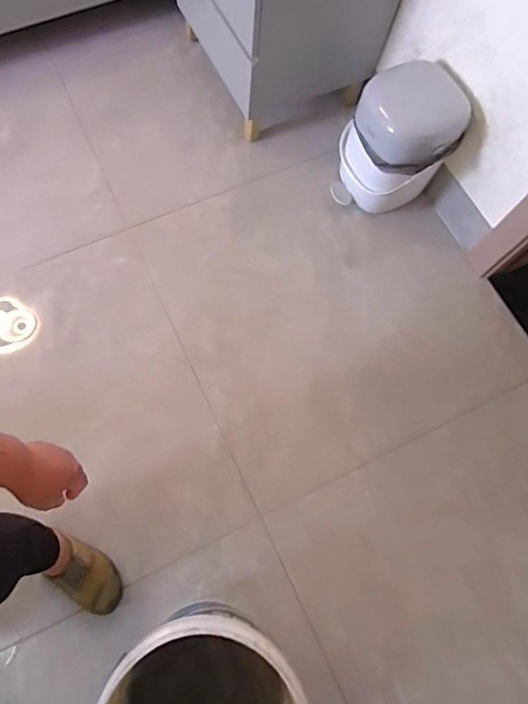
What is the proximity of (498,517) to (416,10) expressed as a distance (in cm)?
116.8

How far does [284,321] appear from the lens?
4.168 ft

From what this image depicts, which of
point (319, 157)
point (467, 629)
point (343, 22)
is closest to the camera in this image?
point (467, 629)

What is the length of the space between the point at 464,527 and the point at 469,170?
2.690ft

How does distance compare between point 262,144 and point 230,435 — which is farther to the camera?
point 262,144

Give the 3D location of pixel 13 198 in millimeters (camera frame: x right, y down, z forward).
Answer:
(-702, -431, 1308)

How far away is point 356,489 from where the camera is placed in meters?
1.155

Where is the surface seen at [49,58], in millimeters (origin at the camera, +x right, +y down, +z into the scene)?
(-650, -887, 1401)

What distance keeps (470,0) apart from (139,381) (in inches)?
44.23

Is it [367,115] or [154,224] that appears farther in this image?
[154,224]

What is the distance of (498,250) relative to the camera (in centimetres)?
123.7

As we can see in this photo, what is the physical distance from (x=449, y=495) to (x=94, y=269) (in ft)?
3.329

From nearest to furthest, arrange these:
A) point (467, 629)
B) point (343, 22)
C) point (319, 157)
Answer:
1. point (467, 629)
2. point (343, 22)
3. point (319, 157)

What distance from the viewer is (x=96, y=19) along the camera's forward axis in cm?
139.4

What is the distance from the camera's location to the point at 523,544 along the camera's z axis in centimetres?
108.3

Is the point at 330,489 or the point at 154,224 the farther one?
the point at 154,224

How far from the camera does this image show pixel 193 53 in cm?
148.9

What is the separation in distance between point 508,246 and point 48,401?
1.165m

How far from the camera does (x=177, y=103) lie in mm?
1441

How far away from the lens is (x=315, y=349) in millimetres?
1240

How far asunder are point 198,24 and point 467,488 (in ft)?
4.912

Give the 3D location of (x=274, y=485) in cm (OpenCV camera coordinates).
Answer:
(1.7, 30.2, 116.3)

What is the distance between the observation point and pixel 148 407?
46.99 inches
